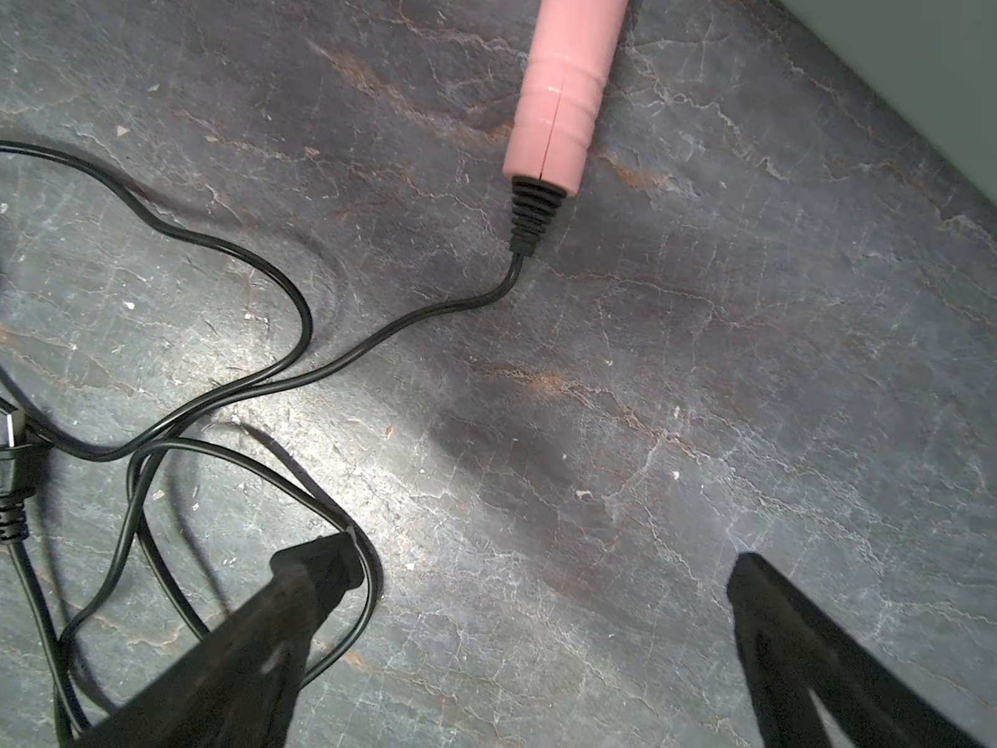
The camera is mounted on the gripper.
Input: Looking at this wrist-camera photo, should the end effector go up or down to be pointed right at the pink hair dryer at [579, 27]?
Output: up
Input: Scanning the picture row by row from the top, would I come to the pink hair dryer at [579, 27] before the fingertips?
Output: yes
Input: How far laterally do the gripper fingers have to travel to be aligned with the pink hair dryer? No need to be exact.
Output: 2 cm right
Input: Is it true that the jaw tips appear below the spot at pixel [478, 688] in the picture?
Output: no
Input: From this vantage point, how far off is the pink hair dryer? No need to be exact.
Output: 16 cm
